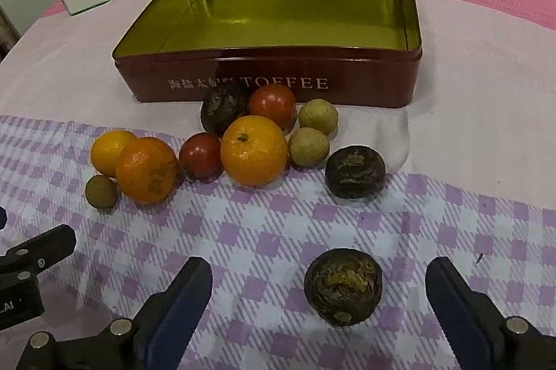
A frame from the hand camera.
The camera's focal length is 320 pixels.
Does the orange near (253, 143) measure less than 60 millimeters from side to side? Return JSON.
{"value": true}
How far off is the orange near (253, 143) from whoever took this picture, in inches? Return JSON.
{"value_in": 6.8}
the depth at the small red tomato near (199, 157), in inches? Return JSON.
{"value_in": 7.3}
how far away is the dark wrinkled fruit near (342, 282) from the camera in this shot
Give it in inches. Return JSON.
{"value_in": 5.7}
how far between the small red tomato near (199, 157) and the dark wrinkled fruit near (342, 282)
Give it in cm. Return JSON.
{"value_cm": 11.2}
